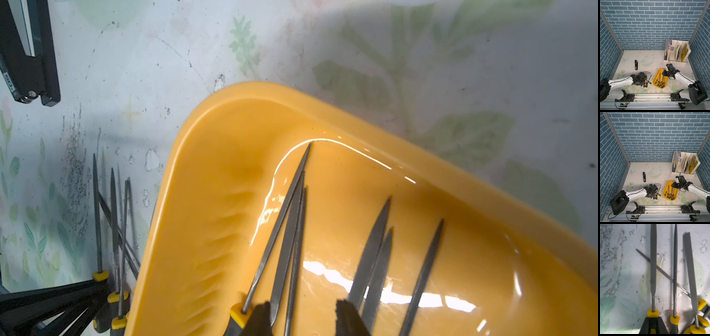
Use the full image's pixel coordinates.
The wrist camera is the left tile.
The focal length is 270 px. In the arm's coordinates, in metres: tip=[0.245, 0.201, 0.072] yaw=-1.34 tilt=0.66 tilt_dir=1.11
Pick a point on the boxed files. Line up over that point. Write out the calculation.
Boxed files: at (370, 256)
Spot straight below the gripper: (352, 254)
Gap right in the image ~ 0.009 m
Gap up in the image ~ 0.001 m
Image right, in the arm's axes = (cos(yaw), sin(yaw)) = (cos(-1.34), sin(-1.34)) = (0.229, -0.973)
Image up, in the arm's axes = (-sin(yaw), cos(yaw)) = (0.973, 0.229)
Move = gap right * image right + gap up * image up = 0.009 * (0.229, -0.973) + 0.001 * (0.973, 0.229) = (0.003, -0.009) m
New position = tip + move = (0.245, 0.201) + (0.003, -0.009) = (0.248, 0.192) m
Length of the move = sqrt(0.003**2 + (-0.009)**2) = 0.009 m
Lined up before the move (within 0.02 m)? 0.009 < 0.02, so yes
